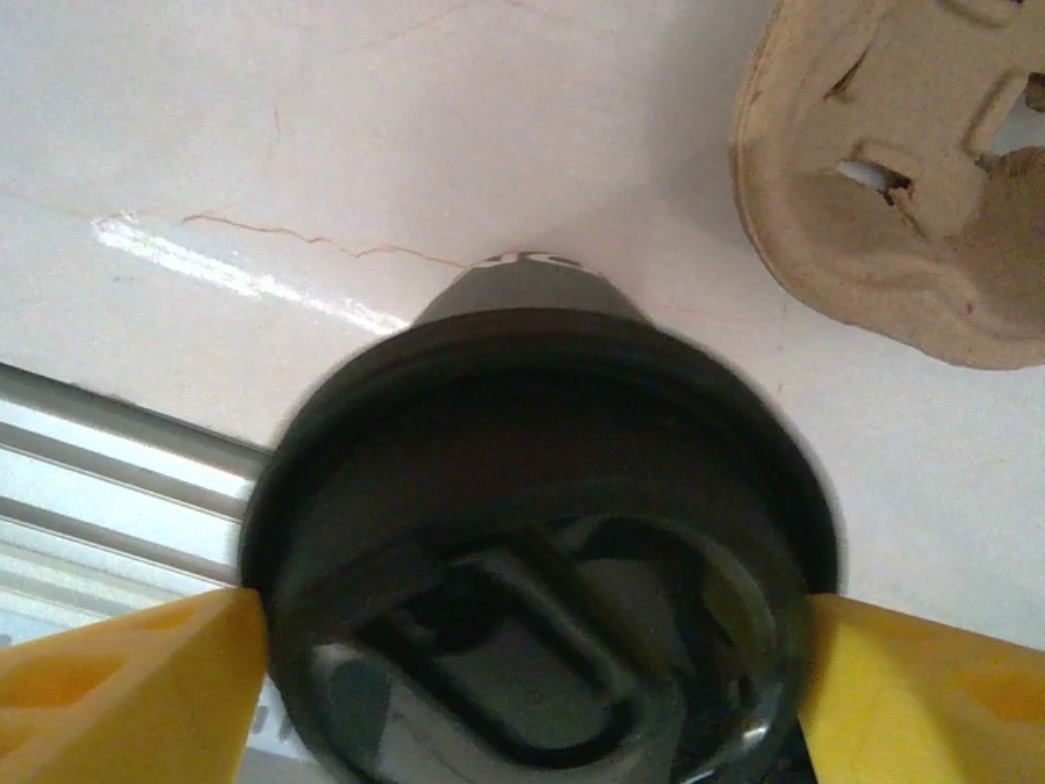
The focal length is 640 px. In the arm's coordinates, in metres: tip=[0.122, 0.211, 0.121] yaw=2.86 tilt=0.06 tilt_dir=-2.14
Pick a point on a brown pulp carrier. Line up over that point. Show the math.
Brown pulp carrier: at (915, 182)
Spot straight below the gripper: (528, 621)
Error right in the image ≈ 0.100 m
Error up in the image ≈ 0.053 m
Image right, in the arm's axes = (cos(yaw), sin(yaw)) = (cos(2.86), sin(2.86)) = (-0.961, 0.278)
Image up, in the arm's axes = (-sin(yaw), cos(yaw)) = (-0.278, -0.961)
Move = error right × image right + error up × image up = 0.100 × (-0.961, 0.278) + 0.053 × (-0.278, -0.961) = (-0.111, -0.023) m
Target = tip + move = (0.122, 0.211) + (-0.111, -0.023) = (0.011, 0.188) m
Distance to move = √((-0.111)² + (-0.023)²) = 0.113 m
Lined up before moving (within 0.02 m)? 0.113 ≥ 0.02, so no
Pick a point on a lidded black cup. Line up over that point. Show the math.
Lidded black cup: at (539, 492)
Spot straight below the gripper: (528, 621)
Error right in the image ≈ 0.001 m
Error up in the image ≈ 0.030 m
Image right, in the arm's axes = (cos(yaw), sin(yaw)) = (cos(2.86), sin(2.86)) = (-0.961, 0.278)
Image up, in the arm's axes = (-sin(yaw), cos(yaw)) = (-0.278, -0.961)
Move = error right × image right + error up × image up = 0.001 × (-0.961, 0.278) + 0.030 × (-0.278, -0.961) = (-0.009, -0.029) m
Target = tip + move = (0.122, 0.211) + (-0.009, -0.029) = (0.113, 0.182) m
Distance to move = √((-0.009)² + (-0.029)²) = 0.030 m
Lined up before moving (within 0.02 m)? 0.030 ≥ 0.02, so no
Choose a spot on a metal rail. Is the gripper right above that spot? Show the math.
Metal rail: at (98, 474)
Spot straight below the gripper: (528, 621)
Error right in the image ≈ -0.141 m
Error up in the image ≈ -0.041 m, after correcting for the viewing angle (in raw pixels, the point is above the landing spot)
Image right, in the arm's axes = (cos(yaw), sin(yaw)) = (cos(2.86), sin(2.86)) = (-0.961, 0.278)
Image up, in the arm's axes = (-sin(yaw), cos(yaw)) = (-0.278, -0.961)
Move = error right × image right + error up × image up = -0.141 × (-0.961, 0.278) + (-0.041) × (-0.278, -0.961) = (0.147, 0.000) m
Target = tip + move = (0.122, 0.211) + (0.147, 0.000) = (0.269, 0.211) m
Distance to move = √(0.147² + 0.000²) = 0.147 m
Lined up (within 0.02 m)? 0.147 ≥ 0.02, so no
